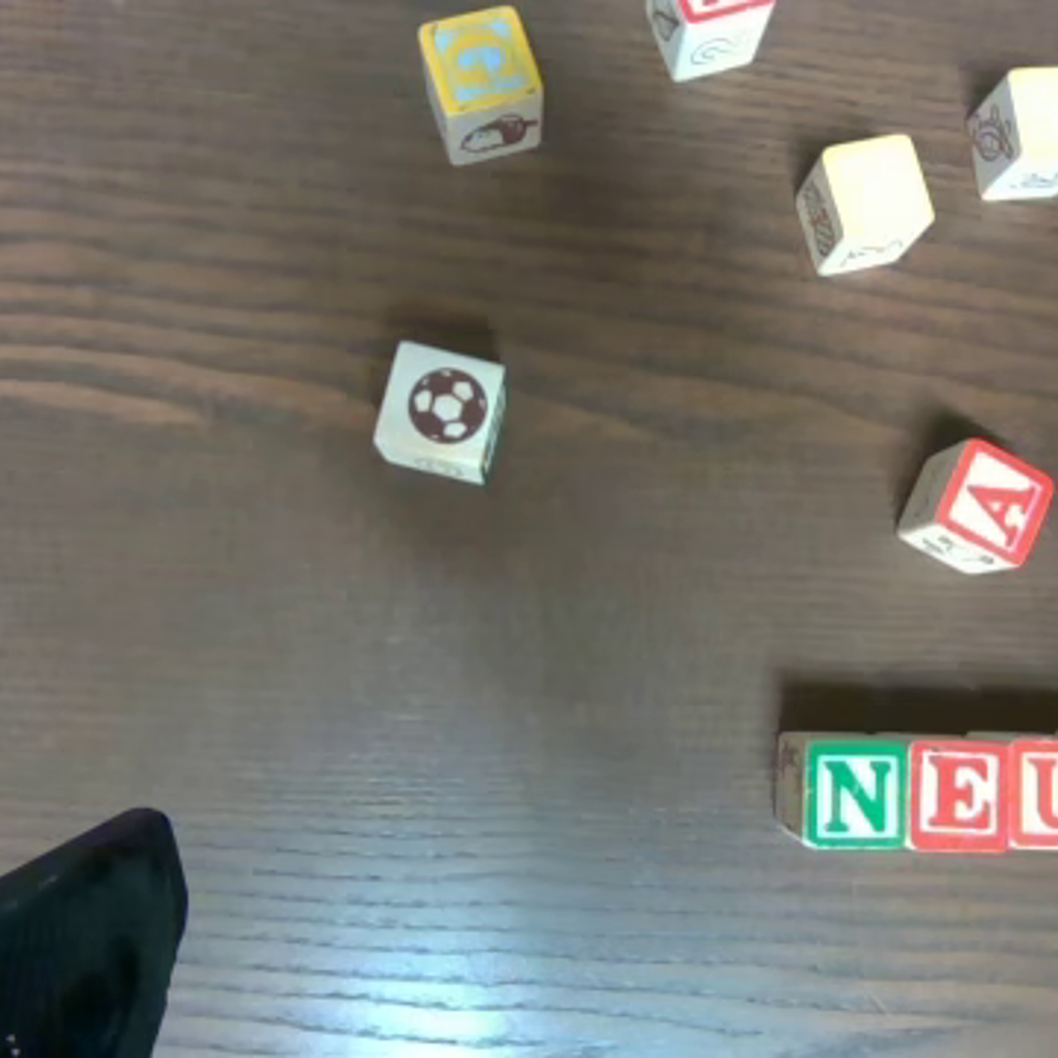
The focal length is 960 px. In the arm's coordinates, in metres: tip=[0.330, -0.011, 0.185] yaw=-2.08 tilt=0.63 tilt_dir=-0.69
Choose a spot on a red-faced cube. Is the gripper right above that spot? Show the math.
Red-faced cube: pixel (971, 518)
Spot straight below the gripper: (545, 747)
Gap right in the image ≈ 0.120 m
Gap up in the image ≈ 0.068 m
Image right, in the arm's axes = (cos(yaw), sin(yaw)) = (cos(-2.08), sin(-2.08)) = (-0.487, -0.873)
Image up, in the arm's axes = (-sin(yaw), cos(yaw)) = (0.873, -0.487)
Move = gap right × image right + gap up × image up = 0.120 × (-0.487, -0.873) + 0.068 × (0.873, -0.487) = (0.001, -0.138) m
Target = tip + move = (0.330, -0.011) + (0.001, -0.138) = (0.331, -0.149) m
Length of the move = √(0.001² + (-0.138)²) = 0.138 m
Lined up (within 0.02 m)? 0.138 ≥ 0.02, so no
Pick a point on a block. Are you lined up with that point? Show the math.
Block: pixel (1035, 121)
Spot straight below the gripper: (545, 747)
Gap right in the image ≈ 0.146 m
Gap up in the image ≈ 0.195 m
Image right, in the arm's axes = (cos(yaw), sin(yaw)) = (cos(-2.08), sin(-2.08)) = (-0.487, -0.873)
Image up, in the arm's axes = (-sin(yaw), cos(yaw)) = (0.873, -0.487)
Move = gap right × image right + gap up × image up = 0.146 × (-0.487, -0.873) + 0.195 × (0.873, -0.487) = (0.099, -0.222) m
Target = tip + move = (0.330, -0.011) + (0.099, -0.222) = (0.429, -0.233) m
Length of the move = √(0.099² + (-0.222)²) = 0.243 m
Lined up (within 0.02 m)? 0.243 ≥ 0.02, so no
